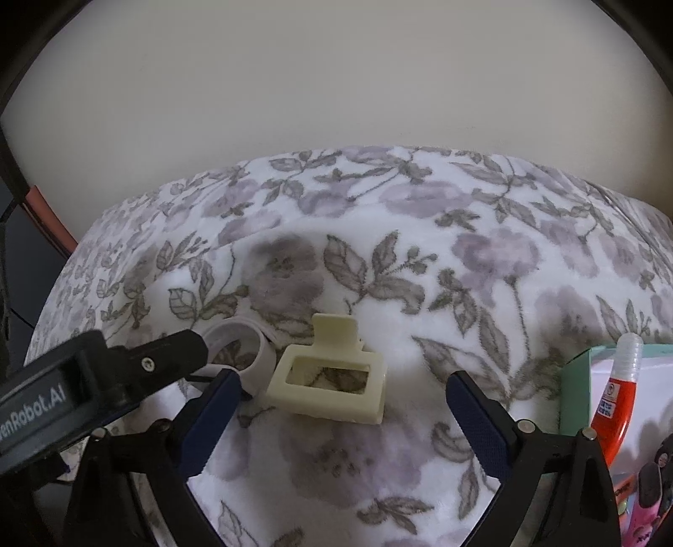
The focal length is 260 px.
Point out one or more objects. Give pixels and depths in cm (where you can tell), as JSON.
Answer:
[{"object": "plain wall", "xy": [337, 84], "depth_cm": 21.7}, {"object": "blanket", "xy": [421, 274], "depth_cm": 15.8}, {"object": "red tube", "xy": [618, 400]}, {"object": "mint-green box", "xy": [576, 387]}]

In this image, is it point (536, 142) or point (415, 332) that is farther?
point (536, 142)

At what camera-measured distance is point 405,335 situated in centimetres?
13.9

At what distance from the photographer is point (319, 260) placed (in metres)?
0.18

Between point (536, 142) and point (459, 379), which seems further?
point (536, 142)

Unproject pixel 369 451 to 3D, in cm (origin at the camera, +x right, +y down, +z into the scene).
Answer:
(1.4, 7.5, 11.0)

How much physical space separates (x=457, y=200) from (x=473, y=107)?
0.13 m

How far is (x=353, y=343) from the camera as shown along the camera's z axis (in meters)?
0.12

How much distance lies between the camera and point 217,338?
0.15 meters

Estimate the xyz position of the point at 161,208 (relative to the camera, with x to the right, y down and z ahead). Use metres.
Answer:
(-0.269, -0.131, 0.303)

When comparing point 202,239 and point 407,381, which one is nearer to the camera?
point 407,381

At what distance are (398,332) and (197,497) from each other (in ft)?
0.53

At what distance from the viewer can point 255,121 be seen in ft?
0.89

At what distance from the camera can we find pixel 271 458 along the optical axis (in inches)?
4.53

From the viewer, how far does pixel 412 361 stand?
5.13 inches

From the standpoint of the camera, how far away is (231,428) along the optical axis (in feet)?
0.42

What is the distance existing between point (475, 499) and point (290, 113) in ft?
1.27

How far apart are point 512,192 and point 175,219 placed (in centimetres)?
37.4
